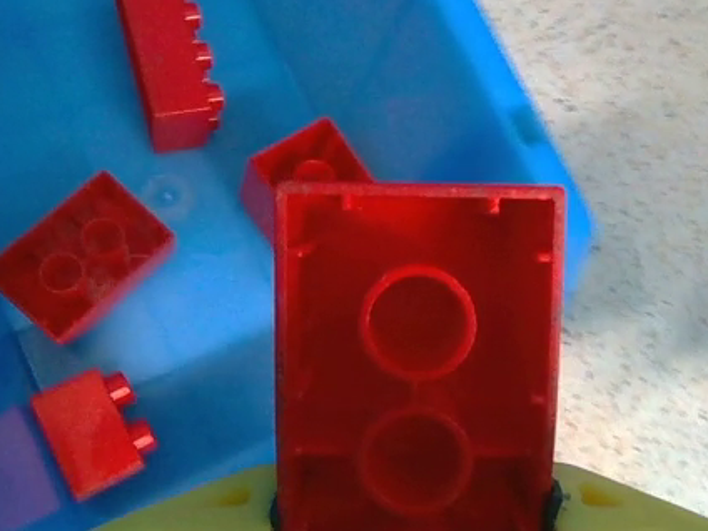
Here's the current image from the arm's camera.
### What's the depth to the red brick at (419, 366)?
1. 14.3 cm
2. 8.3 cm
2.

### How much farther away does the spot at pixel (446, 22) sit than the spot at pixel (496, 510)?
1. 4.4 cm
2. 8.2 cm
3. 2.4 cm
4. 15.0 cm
2.

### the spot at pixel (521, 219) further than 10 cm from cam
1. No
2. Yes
1.

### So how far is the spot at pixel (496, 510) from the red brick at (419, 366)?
2.1 cm.

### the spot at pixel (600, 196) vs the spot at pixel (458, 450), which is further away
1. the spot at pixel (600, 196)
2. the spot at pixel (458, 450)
1.

